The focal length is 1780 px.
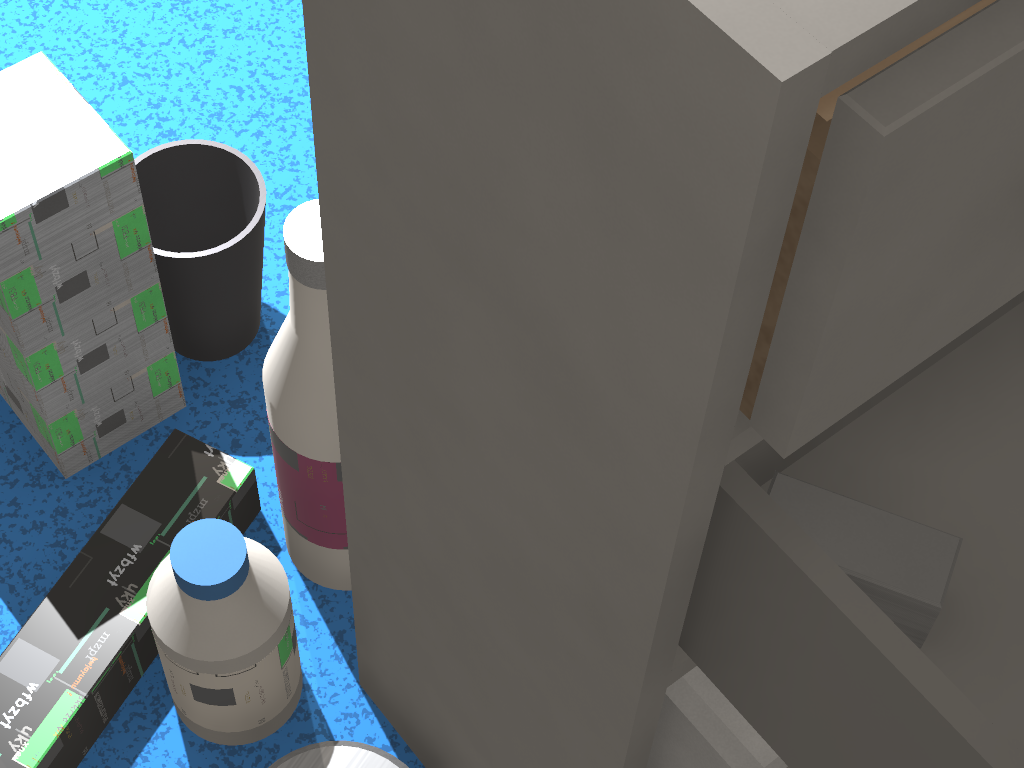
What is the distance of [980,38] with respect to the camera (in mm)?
334

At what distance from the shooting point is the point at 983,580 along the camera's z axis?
0.541 meters

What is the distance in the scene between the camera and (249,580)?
71.3cm

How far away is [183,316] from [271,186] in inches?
5.19

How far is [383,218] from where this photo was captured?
489 millimetres

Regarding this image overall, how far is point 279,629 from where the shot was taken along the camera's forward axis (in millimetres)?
728

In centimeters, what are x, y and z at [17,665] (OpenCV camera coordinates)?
(-21.2, 12.1, 76.2)

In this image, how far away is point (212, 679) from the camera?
0.730 m

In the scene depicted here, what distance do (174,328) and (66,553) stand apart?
0.122m

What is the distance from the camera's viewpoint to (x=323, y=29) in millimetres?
456

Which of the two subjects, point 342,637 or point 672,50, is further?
point 342,637

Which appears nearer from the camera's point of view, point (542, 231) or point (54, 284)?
point (542, 231)

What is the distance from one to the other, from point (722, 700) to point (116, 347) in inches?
13.03

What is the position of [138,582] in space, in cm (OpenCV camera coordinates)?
(-16.5, 8.8, 78.7)

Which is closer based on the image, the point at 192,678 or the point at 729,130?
the point at 729,130

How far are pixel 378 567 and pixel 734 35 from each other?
1.311 feet

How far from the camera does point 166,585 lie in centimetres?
71.7
